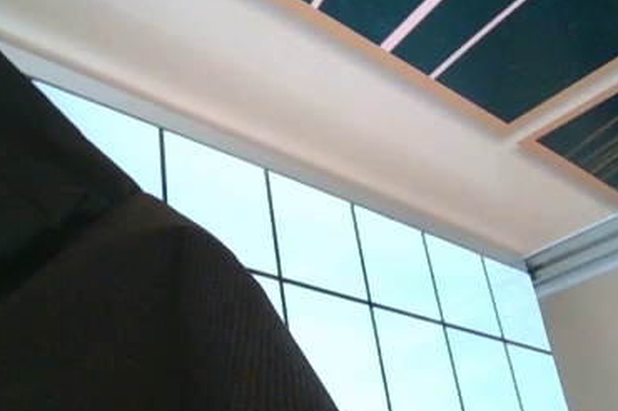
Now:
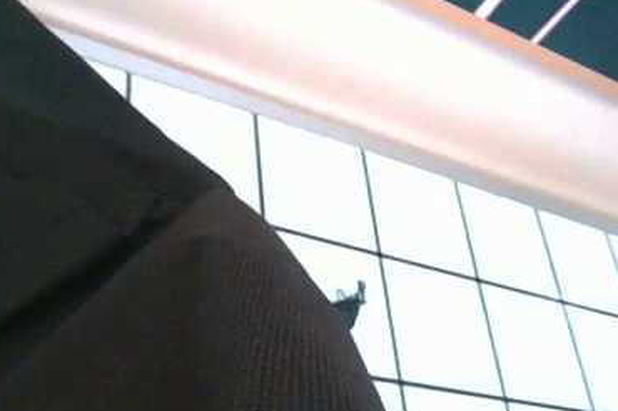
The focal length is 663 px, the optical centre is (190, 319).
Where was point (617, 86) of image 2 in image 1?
[501, 123]
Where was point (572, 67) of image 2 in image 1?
[463, 103]
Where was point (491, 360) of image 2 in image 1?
[381, 383]
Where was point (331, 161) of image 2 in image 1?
[236, 180]
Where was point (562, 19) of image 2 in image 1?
[457, 59]
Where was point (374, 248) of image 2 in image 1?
[276, 272]
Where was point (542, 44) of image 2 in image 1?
[438, 80]
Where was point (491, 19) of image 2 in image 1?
[395, 52]
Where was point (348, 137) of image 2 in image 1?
[252, 156]
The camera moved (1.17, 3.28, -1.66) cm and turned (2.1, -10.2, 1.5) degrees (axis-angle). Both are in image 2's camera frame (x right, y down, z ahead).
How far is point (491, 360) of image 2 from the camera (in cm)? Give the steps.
In image 1: (381, 383)
Lens distortion: small
Corrected for the turn = (381, 383) rotated by (-2.1, 10.2, -1.5) degrees = (521, 406)
Parallax in y = 406 − 360 = 46 px
Pixels from centre = 406 − 319 = 87 px
Depth = (focal length × move down − pixels from centre × move ahead) ÷ parallax = (663 × 3.28 − 87 × (-1.66)) ÷ 46 = (2174.64 − (-144.42)) ÷ 46 = 2319.06 ÷ 46 = 50.4 cm
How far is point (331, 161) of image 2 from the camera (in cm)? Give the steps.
In image 1: (236, 180)
Lens distortion: small
Corrected for the turn = (236, 180) rotated by (-2.1, 10.2, -1.5) degrees = (353, 199)
Parallax in y = 199 − 161 = 38 px
Pixels from centre = 199 − 319 = -120 px
Depth = (focal length × move down − pixels from centre × move ahead) ÷ parallax = (663 × 3.28 − (-120) × (-1.66)) ÷ 38 = (2174.64 − 199.2) ÷ 38 = 1975.44 ÷ 38 = 52.0 cm
